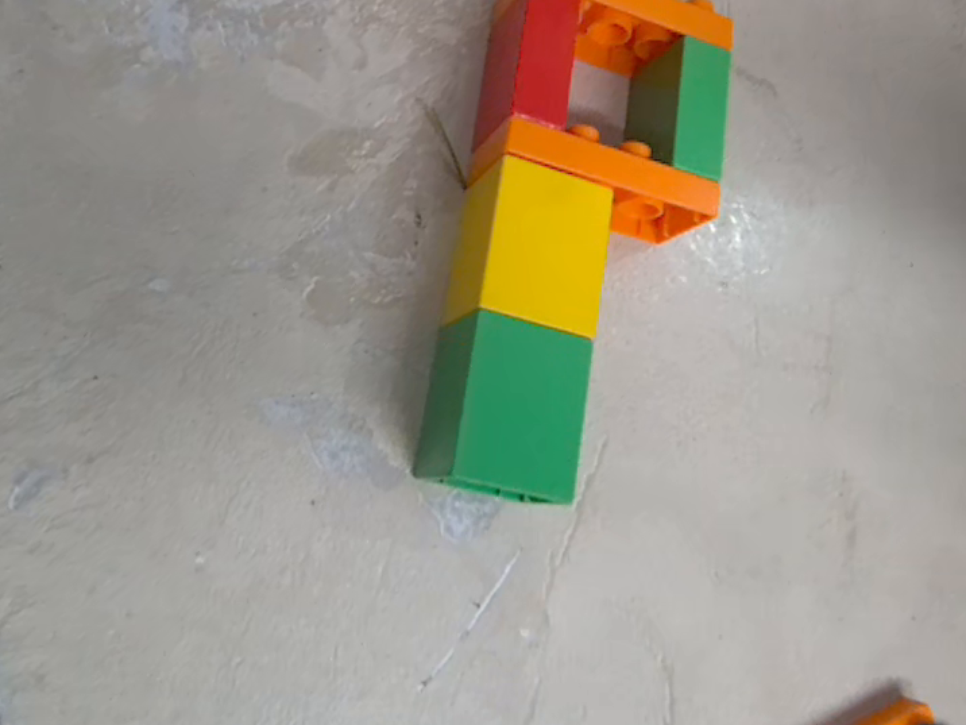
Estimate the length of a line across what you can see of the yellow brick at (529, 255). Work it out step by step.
Actual span: about 3.8 cm
Opposite edges: (520, 318), (543, 166)
Apparent span = sqrt((543 - 520)^2 + (318 - 166)^2) = 154 px
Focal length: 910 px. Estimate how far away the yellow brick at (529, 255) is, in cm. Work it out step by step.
Depth = focal length * actual span / apparent span = 910 * 3.8 / 154 = 22.5 cm
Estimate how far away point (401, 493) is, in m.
0.235
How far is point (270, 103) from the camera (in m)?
0.248
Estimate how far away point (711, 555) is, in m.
0.258
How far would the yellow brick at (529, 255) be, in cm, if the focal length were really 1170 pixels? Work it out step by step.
Depth = focal length * actual span / apparent span = 1170 * 3.8 / 154 = 28.9 cm
